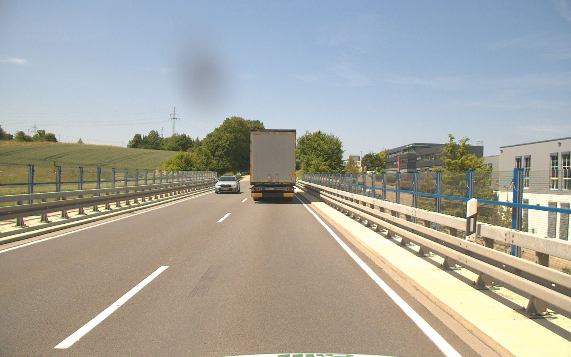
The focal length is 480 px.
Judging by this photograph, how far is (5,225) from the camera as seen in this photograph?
13.0 m

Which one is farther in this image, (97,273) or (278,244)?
(278,244)

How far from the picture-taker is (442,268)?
304 inches

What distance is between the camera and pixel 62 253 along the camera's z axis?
9.66 m

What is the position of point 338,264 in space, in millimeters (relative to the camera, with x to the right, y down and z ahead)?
(873, 1531, 8717)

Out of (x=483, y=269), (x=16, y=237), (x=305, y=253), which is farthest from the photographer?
(x=16, y=237)

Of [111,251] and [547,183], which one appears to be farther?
[547,183]

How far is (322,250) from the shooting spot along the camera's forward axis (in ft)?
33.5

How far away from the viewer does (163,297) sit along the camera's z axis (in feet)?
20.3

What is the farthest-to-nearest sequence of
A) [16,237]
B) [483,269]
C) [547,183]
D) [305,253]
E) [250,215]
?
[547,183] > [250,215] > [16,237] > [305,253] > [483,269]

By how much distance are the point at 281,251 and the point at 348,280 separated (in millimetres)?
2977

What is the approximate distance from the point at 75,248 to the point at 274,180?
54.1 feet

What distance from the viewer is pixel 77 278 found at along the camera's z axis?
23.9 ft

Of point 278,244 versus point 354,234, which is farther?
point 354,234

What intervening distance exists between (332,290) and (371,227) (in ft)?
24.3

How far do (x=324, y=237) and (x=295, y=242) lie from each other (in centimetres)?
110

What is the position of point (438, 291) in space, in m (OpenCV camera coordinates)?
(1.95, 1.46, 6.32)

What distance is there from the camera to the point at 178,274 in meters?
7.75

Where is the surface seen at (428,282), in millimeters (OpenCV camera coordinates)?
(1978, 1453, 6853)

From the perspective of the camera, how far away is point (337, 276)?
7665 millimetres

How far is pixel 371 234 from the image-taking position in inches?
483

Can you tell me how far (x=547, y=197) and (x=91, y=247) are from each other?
3069 inches

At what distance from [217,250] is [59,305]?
180 inches
